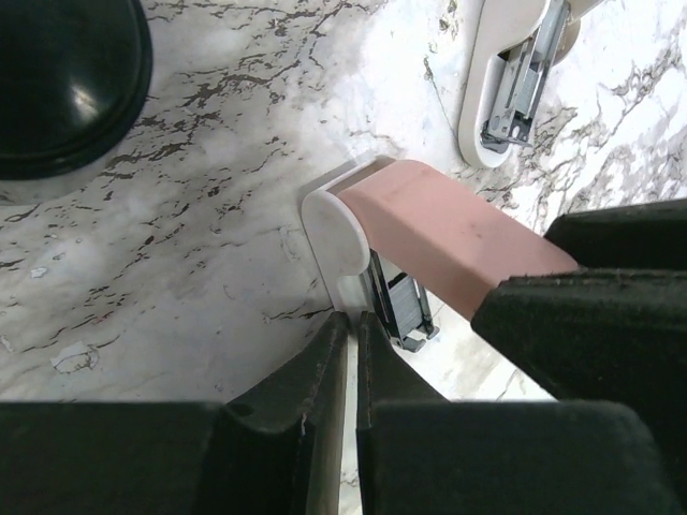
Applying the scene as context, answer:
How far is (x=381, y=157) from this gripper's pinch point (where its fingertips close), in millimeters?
54

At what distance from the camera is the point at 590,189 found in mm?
252

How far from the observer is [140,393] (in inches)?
4.72

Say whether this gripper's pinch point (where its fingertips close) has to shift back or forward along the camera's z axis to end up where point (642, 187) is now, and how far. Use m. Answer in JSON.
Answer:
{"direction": "forward", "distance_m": 0.152}

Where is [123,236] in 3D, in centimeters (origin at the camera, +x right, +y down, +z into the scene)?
(-5.0, -0.5, 10.9)

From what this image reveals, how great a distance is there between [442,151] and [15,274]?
13.2 centimetres

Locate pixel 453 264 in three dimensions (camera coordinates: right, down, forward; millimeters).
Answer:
(24, 2, 101)

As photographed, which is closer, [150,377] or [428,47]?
[150,377]

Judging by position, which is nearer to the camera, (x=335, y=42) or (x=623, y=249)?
(x=623, y=249)

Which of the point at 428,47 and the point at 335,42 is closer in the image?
the point at 335,42

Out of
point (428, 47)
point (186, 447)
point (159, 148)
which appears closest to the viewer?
point (186, 447)

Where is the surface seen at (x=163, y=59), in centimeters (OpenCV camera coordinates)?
(-4.0, -4.4, 10.6)

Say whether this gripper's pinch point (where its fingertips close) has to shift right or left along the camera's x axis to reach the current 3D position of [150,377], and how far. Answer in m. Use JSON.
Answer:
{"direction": "left", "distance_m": 0.052}

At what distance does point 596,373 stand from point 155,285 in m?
0.099

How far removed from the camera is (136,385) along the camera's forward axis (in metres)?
0.119

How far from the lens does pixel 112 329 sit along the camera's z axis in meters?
0.112

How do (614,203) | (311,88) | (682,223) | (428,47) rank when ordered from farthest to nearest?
(614,203)
(428,47)
(311,88)
(682,223)

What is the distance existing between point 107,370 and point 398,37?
0.410 ft

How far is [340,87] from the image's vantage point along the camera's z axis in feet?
0.447

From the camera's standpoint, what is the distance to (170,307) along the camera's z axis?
0.392ft

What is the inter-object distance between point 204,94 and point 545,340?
94mm

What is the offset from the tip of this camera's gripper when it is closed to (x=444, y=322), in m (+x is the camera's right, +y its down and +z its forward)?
(0.039, 0.007, 0.044)

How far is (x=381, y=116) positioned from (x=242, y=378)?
0.091 m

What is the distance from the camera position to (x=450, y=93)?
0.165 metres

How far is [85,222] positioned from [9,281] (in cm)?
1.8

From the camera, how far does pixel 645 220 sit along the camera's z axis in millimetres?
87

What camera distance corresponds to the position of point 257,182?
0.415 ft
